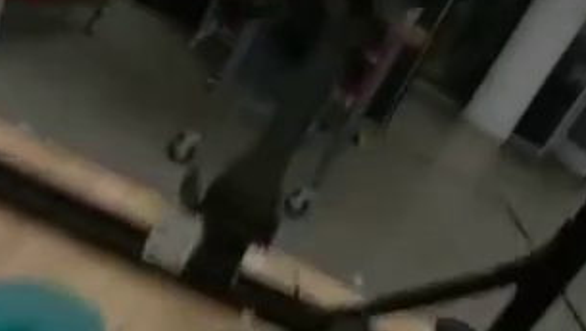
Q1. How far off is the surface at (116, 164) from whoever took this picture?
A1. Looks like 2.75 m.

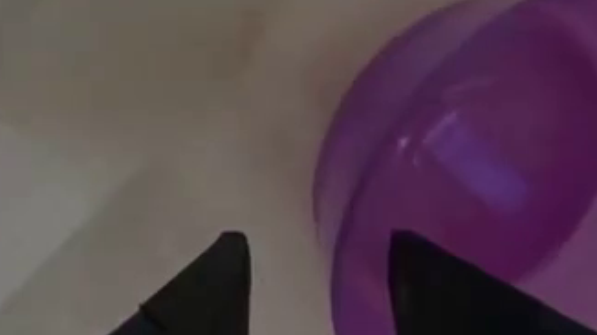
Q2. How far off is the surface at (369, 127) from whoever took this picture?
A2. Looks like 0.15 m.

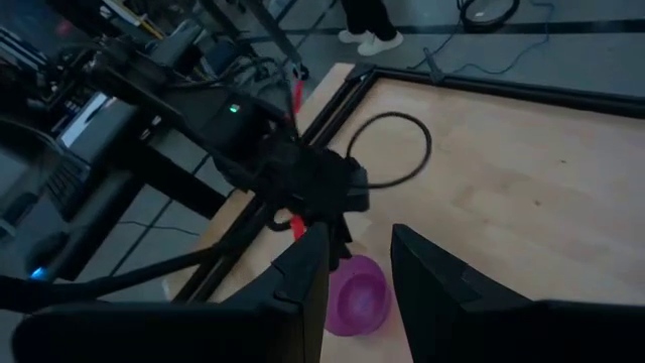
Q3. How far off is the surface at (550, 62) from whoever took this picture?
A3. Looks like 1.37 m.

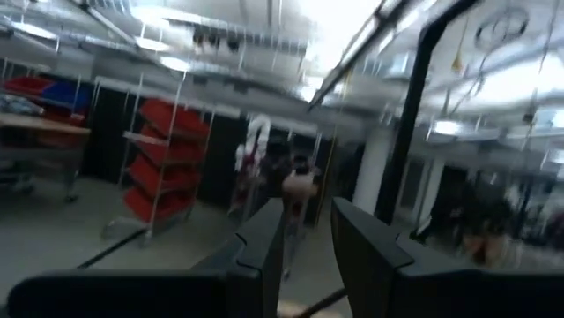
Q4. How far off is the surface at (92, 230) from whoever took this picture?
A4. Looks like 3.19 m.

